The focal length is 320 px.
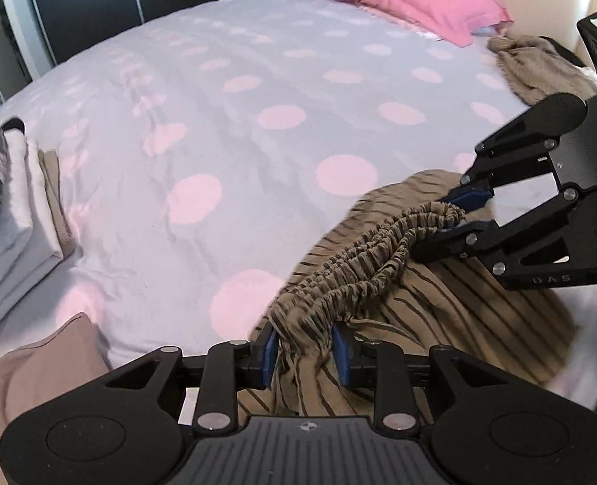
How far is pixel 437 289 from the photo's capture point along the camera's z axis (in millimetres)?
174

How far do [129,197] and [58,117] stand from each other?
0.482 m

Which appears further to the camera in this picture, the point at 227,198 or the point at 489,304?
the point at 227,198

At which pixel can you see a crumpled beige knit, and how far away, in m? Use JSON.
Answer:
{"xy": [538, 69], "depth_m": 0.490}

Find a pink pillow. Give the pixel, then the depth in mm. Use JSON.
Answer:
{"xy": [412, 1], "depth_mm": 744}

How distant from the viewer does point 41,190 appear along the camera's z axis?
1.002 feet

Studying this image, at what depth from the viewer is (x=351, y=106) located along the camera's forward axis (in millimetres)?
457

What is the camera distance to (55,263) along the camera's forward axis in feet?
0.898

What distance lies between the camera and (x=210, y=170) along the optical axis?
0.375 m

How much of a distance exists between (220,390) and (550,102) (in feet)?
0.748

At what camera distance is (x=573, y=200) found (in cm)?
10.9

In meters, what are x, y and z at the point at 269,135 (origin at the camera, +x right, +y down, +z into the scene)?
(-0.040, -0.144, 0.414)

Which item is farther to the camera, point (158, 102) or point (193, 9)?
point (193, 9)

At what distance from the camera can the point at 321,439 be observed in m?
0.054

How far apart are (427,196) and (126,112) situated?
0.537m

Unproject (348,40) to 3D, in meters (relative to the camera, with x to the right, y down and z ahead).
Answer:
(0.119, -0.498, 0.662)

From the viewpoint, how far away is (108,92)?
0.578m

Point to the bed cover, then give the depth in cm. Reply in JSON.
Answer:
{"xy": [220, 119], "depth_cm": 44.6}

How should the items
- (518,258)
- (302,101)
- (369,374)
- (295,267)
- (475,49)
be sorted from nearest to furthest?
(369,374), (518,258), (295,267), (302,101), (475,49)

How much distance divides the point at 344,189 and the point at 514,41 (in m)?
0.786
